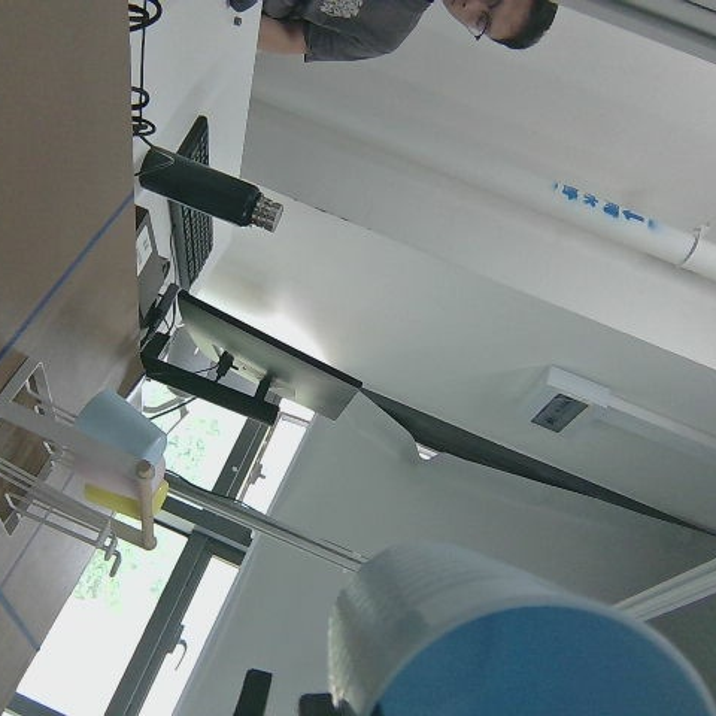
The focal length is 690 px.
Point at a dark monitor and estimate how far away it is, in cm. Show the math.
Location: (300, 379)
Edge pixels: (183, 318), (348, 403)
Apparent size = √((348 − 183)² + (403 − 318)²) = 186 px
True size ≈ 31.3 cm
Depth = focal length × true size / apparent size = 690 × 31.3 / 186 = 116.1 cm
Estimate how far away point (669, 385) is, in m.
2.458
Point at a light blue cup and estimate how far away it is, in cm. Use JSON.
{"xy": [443, 630], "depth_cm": 16.5}
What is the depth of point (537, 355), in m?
2.590
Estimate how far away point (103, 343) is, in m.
0.929
